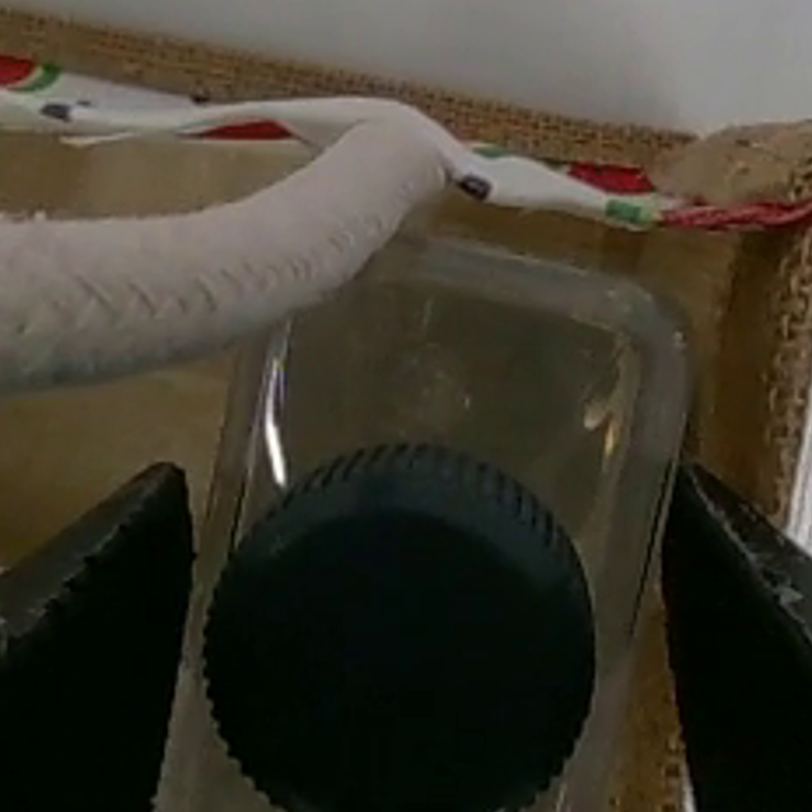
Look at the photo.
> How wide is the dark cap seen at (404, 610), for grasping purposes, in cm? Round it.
3 cm
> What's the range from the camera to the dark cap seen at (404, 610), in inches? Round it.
5 in
